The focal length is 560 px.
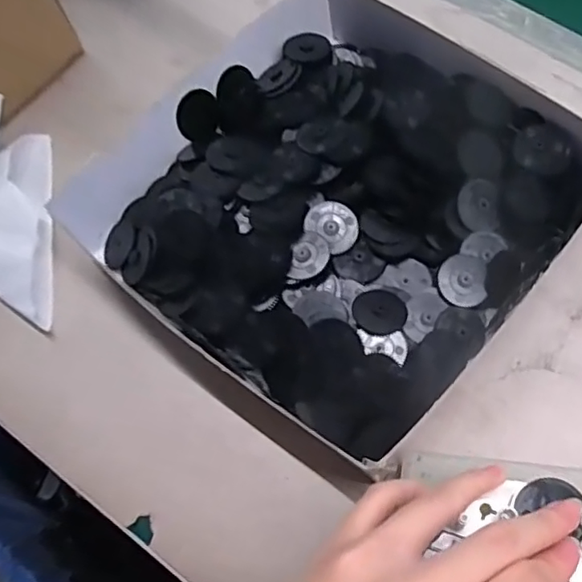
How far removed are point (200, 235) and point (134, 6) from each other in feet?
0.69

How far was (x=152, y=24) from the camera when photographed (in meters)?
0.43

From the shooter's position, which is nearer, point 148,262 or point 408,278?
point 408,278

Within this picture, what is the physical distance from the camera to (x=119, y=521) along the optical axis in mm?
267

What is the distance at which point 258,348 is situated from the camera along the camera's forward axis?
280mm

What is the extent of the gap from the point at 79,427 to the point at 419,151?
0.22 metres

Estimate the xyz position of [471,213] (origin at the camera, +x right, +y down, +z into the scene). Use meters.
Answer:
(0.093, -0.039, 0.283)

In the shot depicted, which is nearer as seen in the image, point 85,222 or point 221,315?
point 221,315

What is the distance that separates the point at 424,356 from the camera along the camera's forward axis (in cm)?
25.8

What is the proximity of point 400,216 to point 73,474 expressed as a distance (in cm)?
20.2

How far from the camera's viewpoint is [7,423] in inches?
11.88

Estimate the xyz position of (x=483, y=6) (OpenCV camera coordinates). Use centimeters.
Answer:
(13.0, -18.3, 38.4)

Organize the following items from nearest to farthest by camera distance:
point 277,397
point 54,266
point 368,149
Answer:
point 277,397 < point 368,149 < point 54,266

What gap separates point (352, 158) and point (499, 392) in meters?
0.14

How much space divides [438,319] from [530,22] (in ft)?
0.74

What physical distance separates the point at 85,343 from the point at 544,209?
0.25 m

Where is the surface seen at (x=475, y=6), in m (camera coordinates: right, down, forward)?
(0.125, -0.182, 0.385)

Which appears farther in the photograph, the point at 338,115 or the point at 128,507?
the point at 338,115

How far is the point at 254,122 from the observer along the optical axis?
1.075 ft

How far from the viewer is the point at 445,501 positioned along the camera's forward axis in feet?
0.57

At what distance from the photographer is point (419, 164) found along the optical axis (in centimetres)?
29.4

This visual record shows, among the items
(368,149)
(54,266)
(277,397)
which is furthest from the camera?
(54,266)

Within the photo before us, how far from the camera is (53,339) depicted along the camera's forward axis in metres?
0.32
